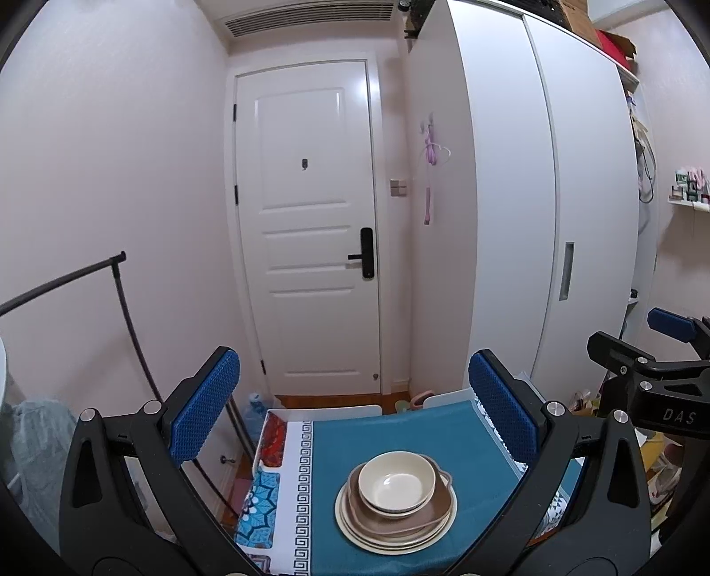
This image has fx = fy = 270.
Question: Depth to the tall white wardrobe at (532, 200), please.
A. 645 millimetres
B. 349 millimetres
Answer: A

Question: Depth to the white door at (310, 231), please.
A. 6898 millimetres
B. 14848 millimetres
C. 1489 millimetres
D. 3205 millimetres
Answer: C

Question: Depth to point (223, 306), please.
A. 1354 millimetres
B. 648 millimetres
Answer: A

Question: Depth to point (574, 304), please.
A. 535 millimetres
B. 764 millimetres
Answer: B

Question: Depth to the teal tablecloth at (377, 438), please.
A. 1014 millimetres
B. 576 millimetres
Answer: B

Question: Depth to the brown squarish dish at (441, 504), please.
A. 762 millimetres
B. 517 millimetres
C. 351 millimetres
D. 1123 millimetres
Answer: C

